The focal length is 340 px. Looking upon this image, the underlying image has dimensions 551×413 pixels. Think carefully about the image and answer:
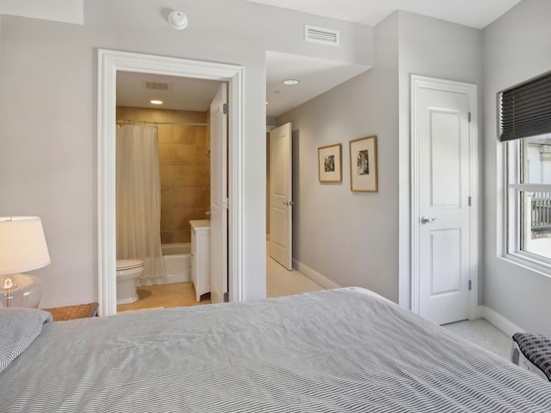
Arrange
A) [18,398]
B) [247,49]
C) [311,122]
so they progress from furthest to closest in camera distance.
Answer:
[311,122] → [247,49] → [18,398]

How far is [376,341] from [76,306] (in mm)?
1806

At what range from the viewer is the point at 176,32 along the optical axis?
2456 mm

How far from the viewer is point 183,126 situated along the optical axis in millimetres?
5000

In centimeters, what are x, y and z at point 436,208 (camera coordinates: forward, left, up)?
(292, -139, -2)

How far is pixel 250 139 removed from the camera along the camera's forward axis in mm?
2651

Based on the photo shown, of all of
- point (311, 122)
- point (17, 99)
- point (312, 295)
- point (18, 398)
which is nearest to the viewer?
point (18, 398)

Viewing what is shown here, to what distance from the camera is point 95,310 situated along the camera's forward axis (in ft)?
6.80

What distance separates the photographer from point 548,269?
249cm

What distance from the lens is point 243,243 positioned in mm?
2652

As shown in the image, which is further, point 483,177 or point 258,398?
point 483,177

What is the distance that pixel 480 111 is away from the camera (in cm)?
303

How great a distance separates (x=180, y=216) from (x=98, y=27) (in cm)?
309

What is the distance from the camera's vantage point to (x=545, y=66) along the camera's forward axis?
242cm

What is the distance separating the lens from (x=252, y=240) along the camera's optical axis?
2684 mm

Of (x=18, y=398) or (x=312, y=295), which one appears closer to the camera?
(x=18, y=398)

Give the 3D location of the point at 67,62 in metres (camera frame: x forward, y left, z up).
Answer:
(2.23, 1.35, 0.94)

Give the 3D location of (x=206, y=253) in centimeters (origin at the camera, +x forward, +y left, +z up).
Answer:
(358, 72, -50)

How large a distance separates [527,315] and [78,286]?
331cm

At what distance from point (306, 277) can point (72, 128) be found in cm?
319

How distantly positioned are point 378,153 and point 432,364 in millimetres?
2287

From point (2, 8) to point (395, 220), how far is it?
3.04m

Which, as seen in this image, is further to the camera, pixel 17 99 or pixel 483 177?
pixel 483 177
